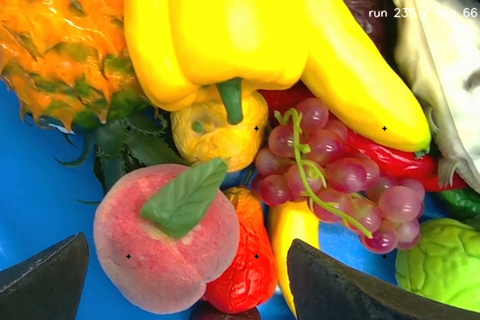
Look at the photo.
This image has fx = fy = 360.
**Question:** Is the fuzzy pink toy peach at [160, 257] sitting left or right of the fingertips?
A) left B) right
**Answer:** A) left

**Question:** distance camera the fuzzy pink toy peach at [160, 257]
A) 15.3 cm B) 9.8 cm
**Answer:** A) 15.3 cm

